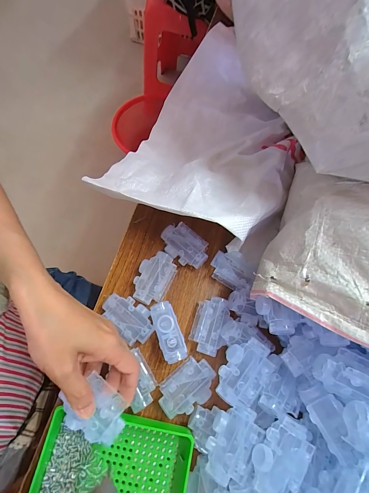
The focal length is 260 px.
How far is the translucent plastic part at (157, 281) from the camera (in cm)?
34.8
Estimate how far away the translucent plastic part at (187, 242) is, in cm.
36.4
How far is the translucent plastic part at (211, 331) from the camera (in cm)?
32.7
